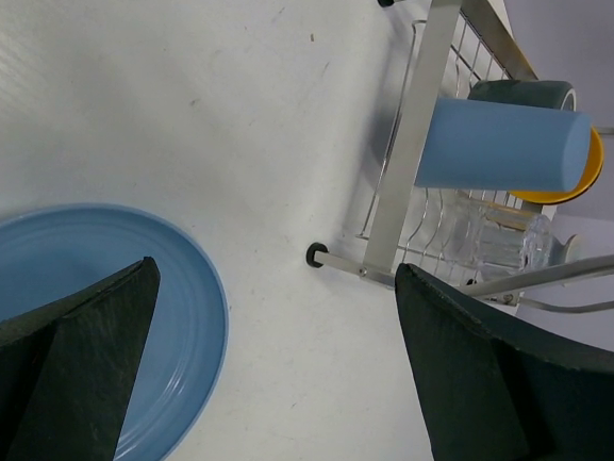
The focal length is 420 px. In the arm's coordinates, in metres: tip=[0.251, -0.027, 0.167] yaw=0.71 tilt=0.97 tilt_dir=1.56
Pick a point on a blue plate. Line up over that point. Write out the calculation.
Blue plate: pixel (44, 254)
Where the gripper would land: (125, 213)
Error right in the picture: about -0.041 m
Error up in the picture: about -0.022 m
Picture right, in the arm's axes = (cos(yaw), sin(yaw)) = (cos(0.71), sin(0.71)) = (0.758, 0.652)
Picture up, in the arm's axes = (-sin(yaw), cos(yaw)) = (-0.652, 0.758)
Move = error right * picture right + error up * picture up = -0.041 * (0.758, 0.652) + (-0.022) * (-0.652, 0.758) = (-0.017, -0.043) m
Target = tip + move = (0.251, -0.027) + (-0.017, -0.043) = (0.234, -0.070) m
Distance to move = sqrt((-0.017)^2 + (-0.043)^2) = 0.046 m
Lined up to begin with (within 0.02 m)? 0.046 >= 0.02, so no
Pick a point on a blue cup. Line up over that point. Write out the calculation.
Blue cup: pixel (483, 145)
Where the gripper would land: (125, 213)
Error right in the picture: about 0.247 m
Error up in the picture: about 0.038 m
Picture right, in the arm's axes = (cos(yaw), sin(yaw)) = (cos(0.71), sin(0.71)) = (0.758, 0.652)
Picture up, in the arm's axes = (-sin(yaw), cos(yaw)) = (-0.652, 0.758)
Move = error right * picture right + error up * picture up = 0.247 * (0.758, 0.652) + 0.038 * (-0.652, 0.758) = (0.162, 0.190) m
Target = tip + move = (0.251, -0.027) + (0.162, 0.190) = (0.413, 0.163) m
Distance to move = sqrt(0.162^2 + 0.190^2) = 0.250 m
Lined up to begin with (within 0.02 m)? 0.250 >= 0.02, so no
